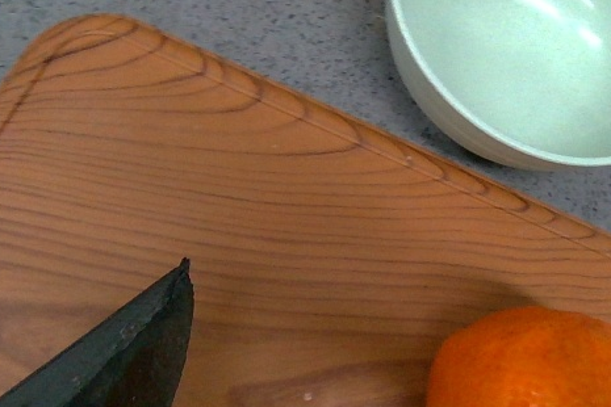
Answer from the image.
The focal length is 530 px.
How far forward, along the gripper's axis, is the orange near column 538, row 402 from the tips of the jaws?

Roughly 12 mm ahead of the tips.

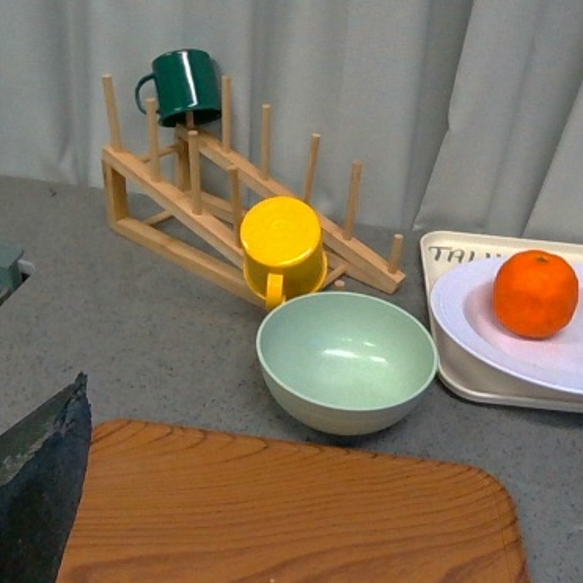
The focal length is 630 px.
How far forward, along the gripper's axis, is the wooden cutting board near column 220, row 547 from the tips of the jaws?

Roughly 175 mm ahead of the tips.

